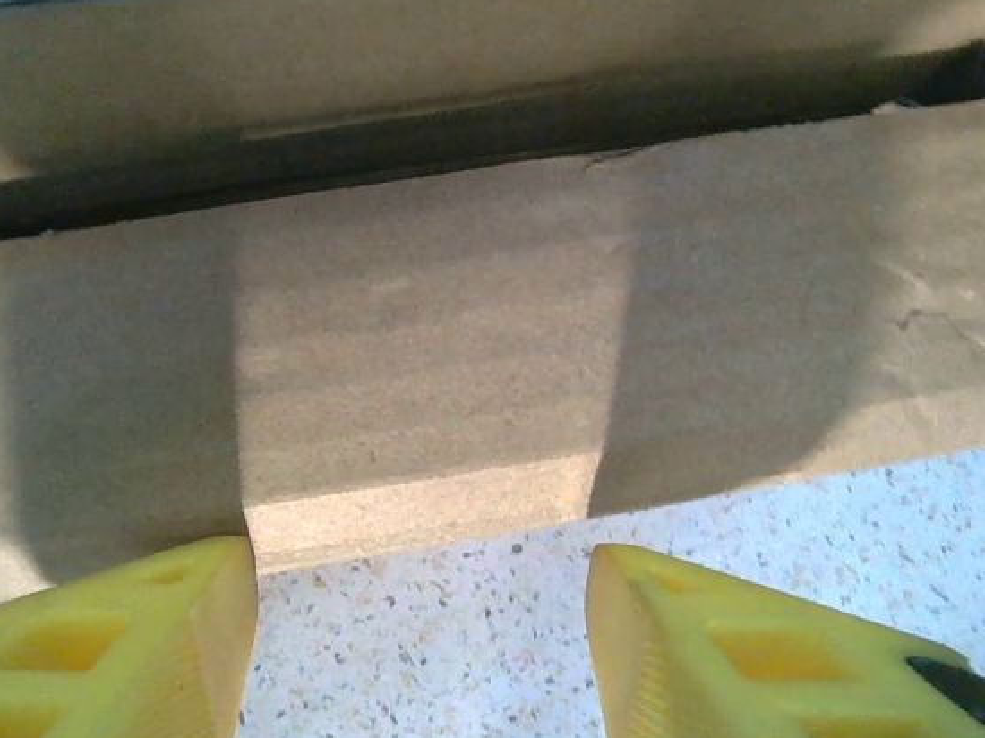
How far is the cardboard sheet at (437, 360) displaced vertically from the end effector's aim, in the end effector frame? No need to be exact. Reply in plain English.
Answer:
From the hand camera's perspective, the cardboard sheet at (437, 360) is offset from the gripper centerline by 0.03m up.
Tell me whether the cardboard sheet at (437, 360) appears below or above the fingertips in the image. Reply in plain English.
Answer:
The cardboard sheet at (437, 360) appears above the fingertips in the image.
